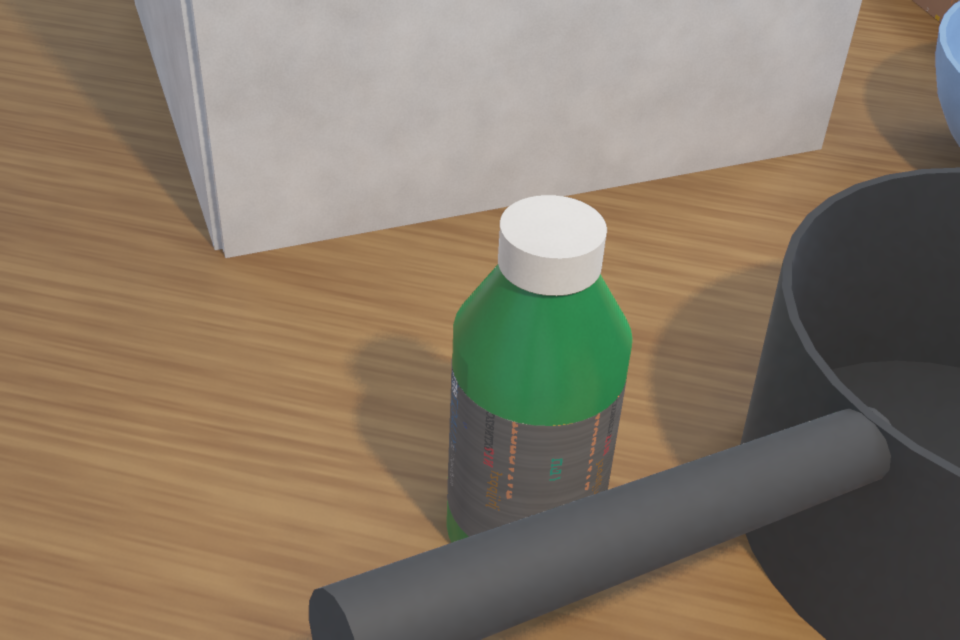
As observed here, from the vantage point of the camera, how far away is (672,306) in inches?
19.82

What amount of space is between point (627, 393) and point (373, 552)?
0.126 m

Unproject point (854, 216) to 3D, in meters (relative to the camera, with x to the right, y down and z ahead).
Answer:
(0.135, -0.037, 0.416)

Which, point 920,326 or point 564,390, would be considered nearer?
point 564,390

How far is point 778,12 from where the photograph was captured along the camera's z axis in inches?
21.25

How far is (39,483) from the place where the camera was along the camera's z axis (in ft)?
1.355

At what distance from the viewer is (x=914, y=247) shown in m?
0.439

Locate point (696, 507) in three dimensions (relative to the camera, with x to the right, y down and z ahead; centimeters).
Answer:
(5.2, 4.5, 27.9)

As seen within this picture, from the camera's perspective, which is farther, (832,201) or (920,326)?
(920,326)

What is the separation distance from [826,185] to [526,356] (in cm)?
31.1

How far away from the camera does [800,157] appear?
60.0 centimetres

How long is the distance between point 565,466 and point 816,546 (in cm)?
8.5

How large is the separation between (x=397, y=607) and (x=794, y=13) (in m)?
0.406

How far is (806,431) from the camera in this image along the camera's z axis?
310mm

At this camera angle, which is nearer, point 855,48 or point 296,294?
point 296,294

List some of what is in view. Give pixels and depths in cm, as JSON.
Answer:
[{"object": "bottle", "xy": [536, 371], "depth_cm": 32.8}]

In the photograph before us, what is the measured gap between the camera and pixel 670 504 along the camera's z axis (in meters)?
0.276

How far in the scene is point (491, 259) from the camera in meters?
0.524
